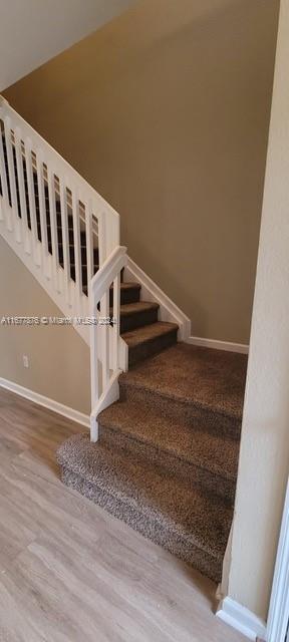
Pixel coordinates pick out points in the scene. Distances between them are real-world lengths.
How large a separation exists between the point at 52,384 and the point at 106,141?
7.89ft

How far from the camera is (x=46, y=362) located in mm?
2688

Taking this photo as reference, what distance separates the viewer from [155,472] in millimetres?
1732

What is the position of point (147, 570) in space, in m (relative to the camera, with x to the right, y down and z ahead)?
(0.01, 1.13, 1.40)

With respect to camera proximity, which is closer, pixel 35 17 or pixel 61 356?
pixel 35 17

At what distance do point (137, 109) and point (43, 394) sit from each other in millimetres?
2723

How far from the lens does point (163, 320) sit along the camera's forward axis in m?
2.97

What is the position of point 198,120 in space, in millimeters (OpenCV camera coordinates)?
(437, -1630, 2527)

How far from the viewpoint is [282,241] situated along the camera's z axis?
860mm

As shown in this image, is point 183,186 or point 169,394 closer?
point 169,394

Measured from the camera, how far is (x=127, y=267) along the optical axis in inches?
122

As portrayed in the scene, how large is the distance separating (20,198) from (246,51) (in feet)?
6.47

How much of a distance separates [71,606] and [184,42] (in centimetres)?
364

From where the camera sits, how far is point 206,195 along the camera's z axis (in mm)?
2604

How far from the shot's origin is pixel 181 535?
1416 mm

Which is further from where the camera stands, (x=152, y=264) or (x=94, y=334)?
(x=152, y=264)

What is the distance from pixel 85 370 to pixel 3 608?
141 centimetres

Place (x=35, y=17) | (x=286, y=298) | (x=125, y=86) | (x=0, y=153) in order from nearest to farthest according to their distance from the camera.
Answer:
(x=286, y=298) → (x=35, y=17) → (x=0, y=153) → (x=125, y=86)

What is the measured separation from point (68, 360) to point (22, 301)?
68cm

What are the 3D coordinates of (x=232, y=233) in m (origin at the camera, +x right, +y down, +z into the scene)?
(0.72, -0.72, 2.54)

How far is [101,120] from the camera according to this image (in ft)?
10.1

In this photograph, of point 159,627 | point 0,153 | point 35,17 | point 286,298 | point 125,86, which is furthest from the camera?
point 125,86

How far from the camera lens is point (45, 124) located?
3590 mm
